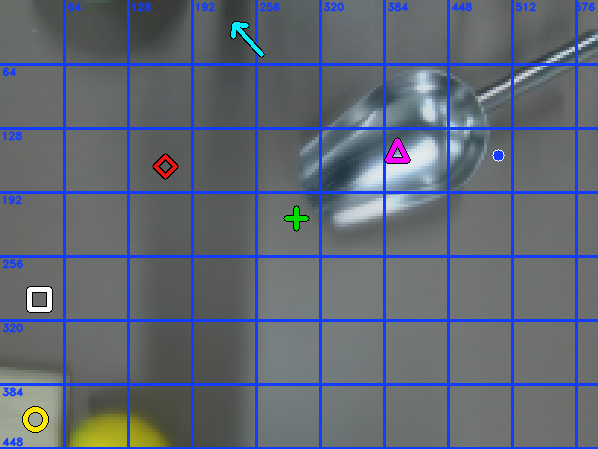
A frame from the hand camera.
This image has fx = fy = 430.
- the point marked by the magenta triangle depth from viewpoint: 34.4cm
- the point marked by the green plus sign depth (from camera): 37.3cm
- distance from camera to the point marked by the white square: 38.0cm
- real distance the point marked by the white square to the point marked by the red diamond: 16.3cm
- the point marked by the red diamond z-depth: 37.3cm
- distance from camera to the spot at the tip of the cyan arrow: 36.7cm
